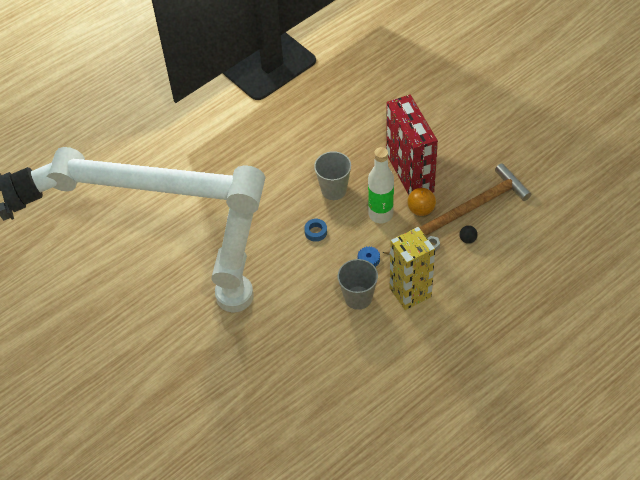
- viewer distance to the box at pixel [411, 268]: 2.40 metres
- viewer distance to the gear at pixel [371, 254]: 2.60 metres
- viewer distance to the monitor at pixel [233, 43]: 2.83 metres
- viewer distance to the spot at [176, 475]: 2.32 metres
- viewer distance to the spot at [51, 185]: 2.42 metres
- viewer distance to the spot at [215, 208]: 2.72 metres
- depth to the spot at [390, 283]: 2.54 metres
- the spot at [394, 132] depth: 2.66 metres
